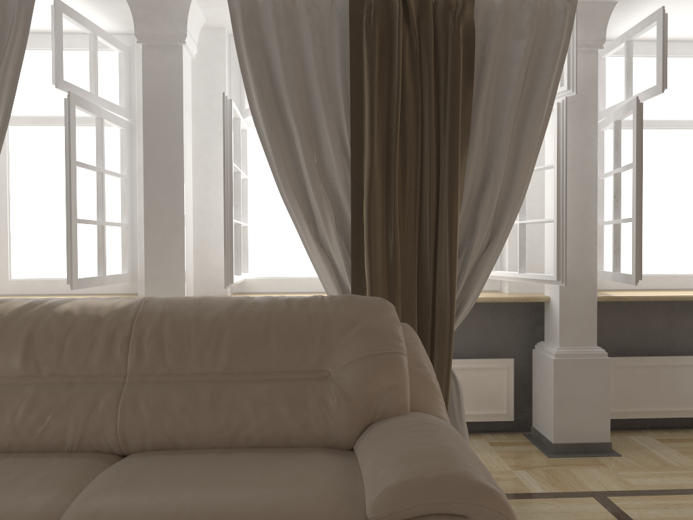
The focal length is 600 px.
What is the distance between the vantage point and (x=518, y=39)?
2.71 metres

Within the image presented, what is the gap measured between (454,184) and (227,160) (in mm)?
1056

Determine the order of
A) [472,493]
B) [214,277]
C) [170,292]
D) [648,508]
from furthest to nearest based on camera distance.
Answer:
[214,277]
[170,292]
[648,508]
[472,493]

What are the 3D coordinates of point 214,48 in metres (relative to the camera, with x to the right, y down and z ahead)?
(-0.74, -1.18, 3.35)

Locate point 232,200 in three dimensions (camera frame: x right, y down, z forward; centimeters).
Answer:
(-54, -28, 282)

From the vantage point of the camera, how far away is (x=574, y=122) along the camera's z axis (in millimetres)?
3096

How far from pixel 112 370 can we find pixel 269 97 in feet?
4.55

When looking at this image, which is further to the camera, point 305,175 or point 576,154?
point 576,154

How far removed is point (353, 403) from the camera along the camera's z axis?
1.84m

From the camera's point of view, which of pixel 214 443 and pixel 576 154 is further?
pixel 576 154

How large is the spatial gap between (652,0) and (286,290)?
2445mm

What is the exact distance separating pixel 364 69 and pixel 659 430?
2662mm

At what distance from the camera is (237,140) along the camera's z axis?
3.13m

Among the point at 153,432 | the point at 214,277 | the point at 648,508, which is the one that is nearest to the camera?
the point at 153,432

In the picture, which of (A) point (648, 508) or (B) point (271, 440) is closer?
(B) point (271, 440)

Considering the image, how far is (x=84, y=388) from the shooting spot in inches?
72.8

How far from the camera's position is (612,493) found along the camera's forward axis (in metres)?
2.60

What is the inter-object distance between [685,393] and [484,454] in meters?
1.29

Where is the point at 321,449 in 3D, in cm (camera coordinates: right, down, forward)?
(-8, 58, 183)

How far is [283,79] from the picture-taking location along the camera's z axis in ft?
8.65

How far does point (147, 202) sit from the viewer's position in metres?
3.00

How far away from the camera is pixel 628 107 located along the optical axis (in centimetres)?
301

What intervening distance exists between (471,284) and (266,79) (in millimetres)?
1303
